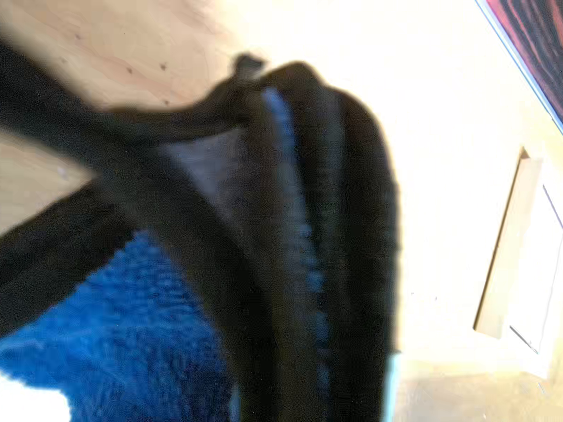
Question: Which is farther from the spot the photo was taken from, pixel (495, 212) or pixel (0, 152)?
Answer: Pixel (495, 212).

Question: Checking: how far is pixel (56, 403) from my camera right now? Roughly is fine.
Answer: 8 cm.

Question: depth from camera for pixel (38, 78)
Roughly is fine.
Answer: 8 cm.

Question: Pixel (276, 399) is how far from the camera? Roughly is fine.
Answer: 6 cm.

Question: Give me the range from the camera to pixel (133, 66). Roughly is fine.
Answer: 9 cm.

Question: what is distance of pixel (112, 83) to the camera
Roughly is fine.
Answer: 9 cm.

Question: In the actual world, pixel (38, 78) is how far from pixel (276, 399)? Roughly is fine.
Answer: 12 cm.

